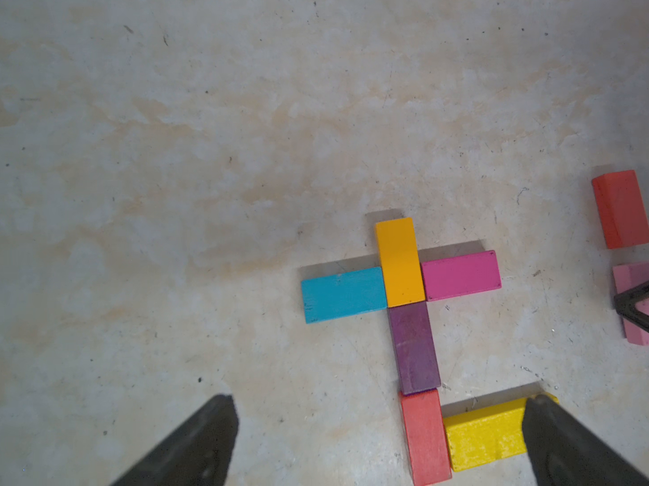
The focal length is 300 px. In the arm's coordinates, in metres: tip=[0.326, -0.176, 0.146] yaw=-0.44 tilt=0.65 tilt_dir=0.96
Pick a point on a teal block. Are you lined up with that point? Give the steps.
Teal block: pixel (342, 294)
Spot straight below the gripper: (346, 333)
Gap right in the image ≈ -0.003 m
Gap up in the image ≈ 0.027 m
Image right, in the arm's axes = (cos(yaw), sin(yaw)) = (cos(-0.44), sin(-0.44)) = (0.905, -0.426)
Image up, in the arm's axes = (-sin(yaw), cos(yaw)) = (0.426, 0.905)
Move = gap right * image right + gap up * image up = -0.003 * (0.905, -0.426) + 0.027 * (0.426, 0.905) = (0.009, 0.026) m
New position = tip + move = (0.326, -0.176) + (0.009, 0.026) = (0.335, -0.150) m
Distance to move = sqrt(0.009^2 + 0.026^2) = 0.028 m
Lined up (within 0.02 m)? 0.028 >= 0.02, so no
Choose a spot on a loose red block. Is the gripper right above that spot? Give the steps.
Loose red block: pixel (622, 209)
Spot straight below the gripper: (346, 333)
Gap right in the image ≈ 0.224 m
Gap up in the image ≈ 0.091 m
Image right, in the arm's axes = (cos(yaw), sin(yaw)) = (cos(-0.44), sin(-0.44)) = (0.905, -0.426)
Image up, in the arm's axes = (-sin(yaw), cos(yaw)) = (0.426, 0.905)
Move = gap right * image right + gap up * image up = 0.224 * (0.905, -0.426) + 0.091 * (0.426, 0.905) = (0.241, -0.013) m
New position = tip + move = (0.326, -0.176) + (0.241, -0.013) = (0.567, -0.189) m
Distance to move = sqrt(0.241^2 + (-0.013)^2) = 0.241 m
Lined up (within 0.02 m)? 0.241 >= 0.02, so no
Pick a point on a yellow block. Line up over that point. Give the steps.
Yellow block: pixel (481, 435)
Spot straight below the gripper: (346, 333)
Gap right in the image ≈ 0.096 m
Gap up in the image ≈ -0.066 m
Image right, in the arm's axes = (cos(yaw), sin(yaw)) = (cos(-0.44), sin(-0.44)) = (0.905, -0.426)
Image up, in the arm's axes = (-sin(yaw), cos(yaw)) = (0.426, 0.905)
Move = gap right * image right + gap up * image up = 0.096 * (0.905, -0.426) + (-0.066) * (0.426, 0.905) = (0.059, -0.101) m
New position = tip + move = (0.326, -0.176) + (0.059, -0.101) = (0.385, -0.277) m
Distance to move = sqrt(0.059^2 + (-0.101)^2) = 0.117 m
Lined up before moving (within 0.02 m)? 0.117 >= 0.02, so no
